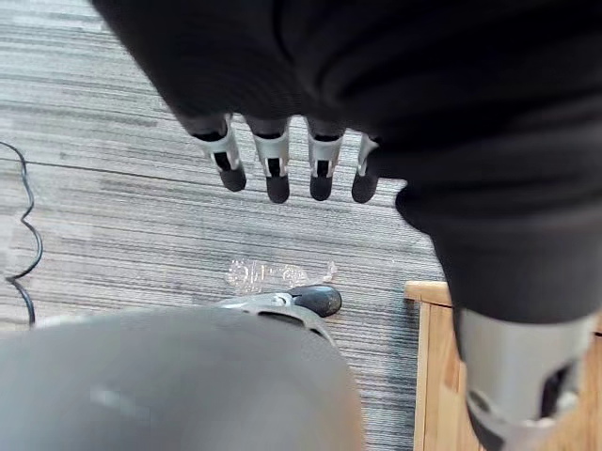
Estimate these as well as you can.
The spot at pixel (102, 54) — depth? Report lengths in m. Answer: Maybe 0.59 metres.
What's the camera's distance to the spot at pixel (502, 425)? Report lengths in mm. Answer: Looks like 80 millimetres.
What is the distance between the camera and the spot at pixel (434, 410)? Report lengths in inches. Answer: Its depth is about 19 inches.
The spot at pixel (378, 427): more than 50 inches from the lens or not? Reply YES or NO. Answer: NO.
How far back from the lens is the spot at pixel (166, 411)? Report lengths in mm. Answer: That's 83 millimetres.
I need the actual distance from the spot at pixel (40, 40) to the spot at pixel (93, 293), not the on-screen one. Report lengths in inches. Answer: It comes to 21 inches.
